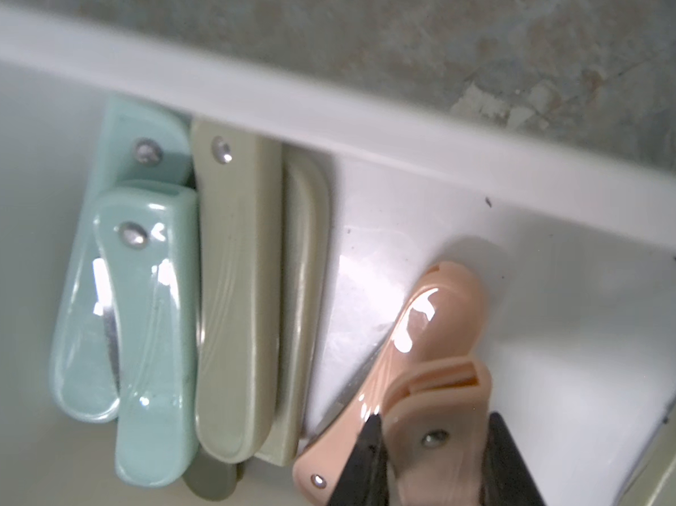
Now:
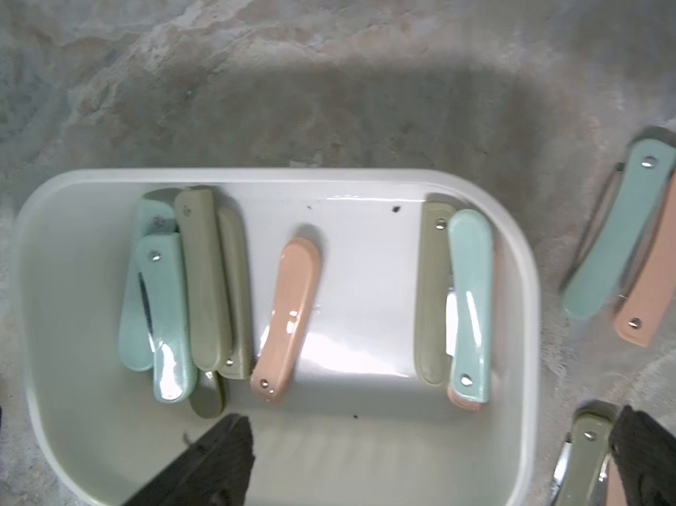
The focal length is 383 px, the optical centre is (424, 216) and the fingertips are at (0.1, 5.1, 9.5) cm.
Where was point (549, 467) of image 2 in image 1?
out of view
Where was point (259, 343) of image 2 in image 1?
[322, 408]
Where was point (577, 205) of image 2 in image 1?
out of view
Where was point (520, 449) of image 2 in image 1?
out of view
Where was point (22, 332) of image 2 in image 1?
out of view
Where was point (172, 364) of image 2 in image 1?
[156, 429]
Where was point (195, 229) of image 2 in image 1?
[234, 194]
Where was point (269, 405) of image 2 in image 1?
out of view
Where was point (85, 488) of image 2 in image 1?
out of view
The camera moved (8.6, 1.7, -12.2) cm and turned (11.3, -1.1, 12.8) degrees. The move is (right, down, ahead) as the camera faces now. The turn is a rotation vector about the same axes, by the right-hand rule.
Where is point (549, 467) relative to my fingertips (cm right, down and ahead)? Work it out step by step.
In image 1: out of view, so can't triangulate
Estimated depth ≈ 23.4 cm
Right of the camera ≈ 7.7 cm
Down from the camera ≈ 14.4 cm
Offset = (right, down, depth) − fingertips = (7.7, 14.4, 23.4) − (0.1, 5.1, 9.5) = (7.6, 9.3, 13.9) cm
Between the fingers? no
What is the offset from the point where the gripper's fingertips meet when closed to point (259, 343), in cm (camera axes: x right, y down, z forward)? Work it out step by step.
In image 1: (322, 408)
Lens distortion: small
Without the rotation = (322, 408) rotated by (-11.3, 1.1, -12.8) degrees = (376, 533)
Disparity in y = 533 − 343 = 190 px
Pixels from centre = 533 − 216 = 317 px
Depth = (focal length × move down − pixels from centre × move ahead) ÷ disparity = (383 × 1.7 − 317 × (-12.2)) ÷ 190 = (651.1 − (-3867.4)) ÷ 190 = 4518.5 ÷ 190 = 23.8 cm
Right of the camera ≈ -10.3 cm
Down from the camera ≈ 7.4 cm
Offset = (right, down, depth) − fingertips = (-10.3, 7.4, 23.8) − (0.1, 5.1, 9.5) = (-10.4, 2.3, 14.3) cm
Between the fingers? no
